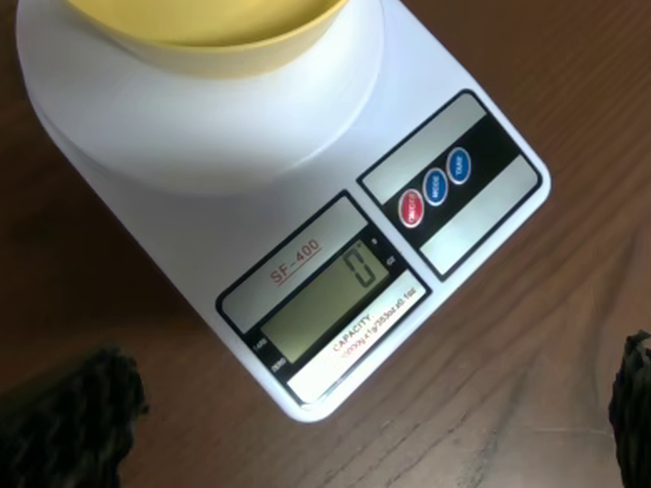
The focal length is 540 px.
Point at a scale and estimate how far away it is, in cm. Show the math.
Position in the image: (319, 186)
Endpoints: (134, 234), (399, 2)
Size in pixels = sqrt((399 - 134)^2 + (234 - 2)^2) = 352 px
Physical size: about 14.9 cm
Distance = focal length * physical size / size in pixels = 540 * 14.9 / 352 = 22.9 cm
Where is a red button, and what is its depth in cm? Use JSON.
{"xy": [413, 206], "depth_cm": 22.6}
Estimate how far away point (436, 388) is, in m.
0.225
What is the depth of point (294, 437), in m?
0.212
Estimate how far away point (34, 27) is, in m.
0.203
